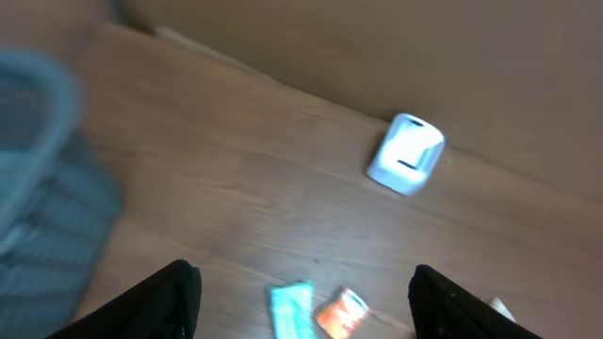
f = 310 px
What distance along the pointing axis separates the jaws from the orange packet? In cm, please. Number only.
25.9
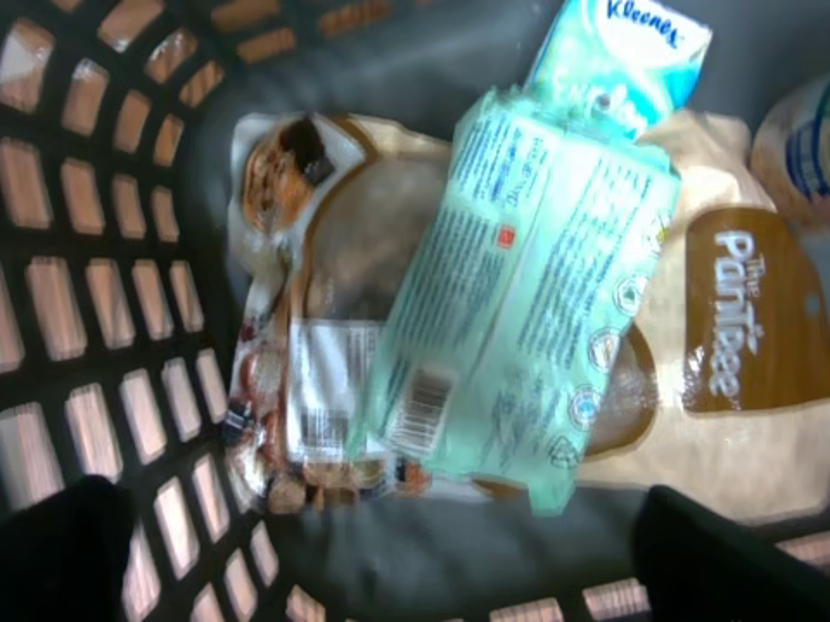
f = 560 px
What distance along the pointing axis separates the jaws from the basket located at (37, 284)? In cm, please. Number only.
5.8
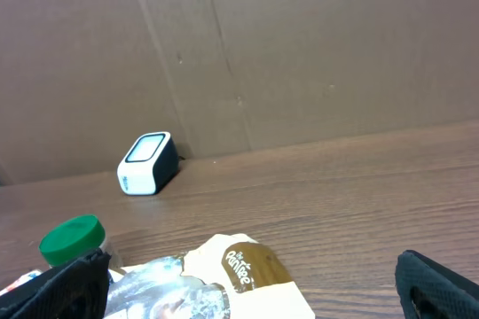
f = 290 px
What distance along the pointing axis separates the jaws from the brown packet? In cm, please. Number only.
16.3
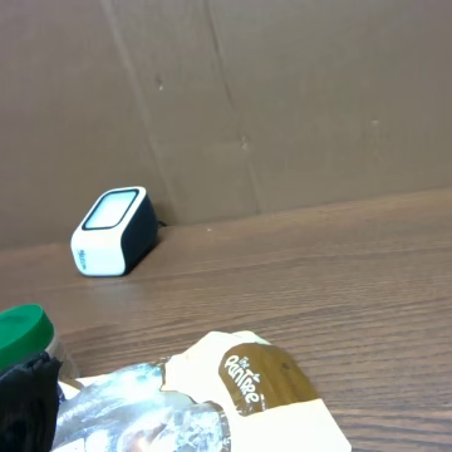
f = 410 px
What distance along the pointing axis separates the jaws from the brown packet? In cm, please. Number only.
16.3
